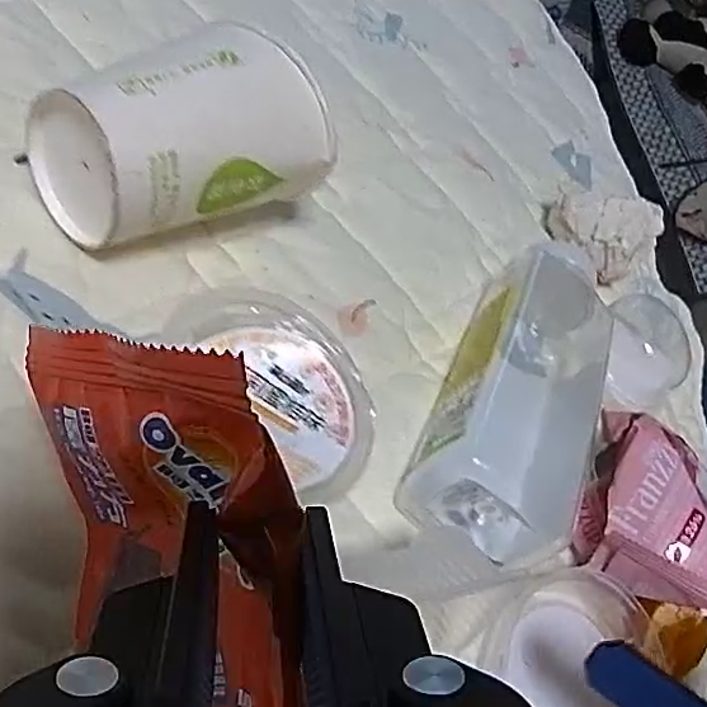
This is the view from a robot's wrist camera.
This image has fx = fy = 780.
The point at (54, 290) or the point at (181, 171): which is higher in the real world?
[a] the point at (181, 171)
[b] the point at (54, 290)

[a] the point at (181, 171)

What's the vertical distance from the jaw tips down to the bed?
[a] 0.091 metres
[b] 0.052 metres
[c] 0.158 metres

[a] 0.091 metres

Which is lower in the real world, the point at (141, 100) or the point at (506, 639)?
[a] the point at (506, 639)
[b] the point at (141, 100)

[a] the point at (506, 639)

